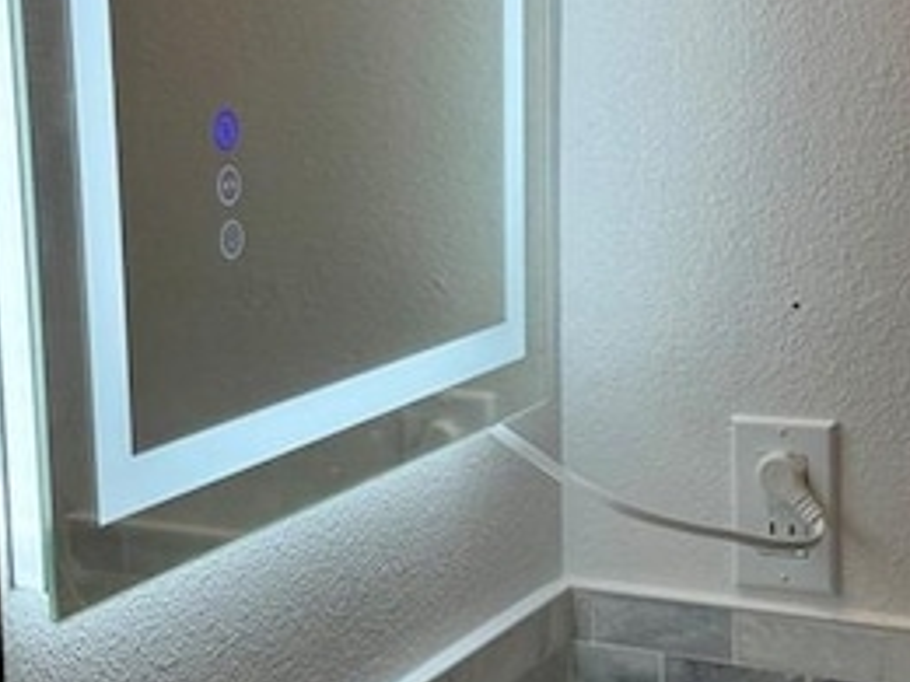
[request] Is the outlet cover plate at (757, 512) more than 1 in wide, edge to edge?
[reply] yes
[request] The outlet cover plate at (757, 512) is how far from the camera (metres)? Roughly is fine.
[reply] 1.59 m
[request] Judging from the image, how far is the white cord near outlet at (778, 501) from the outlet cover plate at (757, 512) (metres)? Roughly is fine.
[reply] 0.02 m
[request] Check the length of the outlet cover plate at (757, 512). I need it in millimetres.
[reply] 103 mm
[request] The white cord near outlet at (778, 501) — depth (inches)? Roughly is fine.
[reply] 62 in
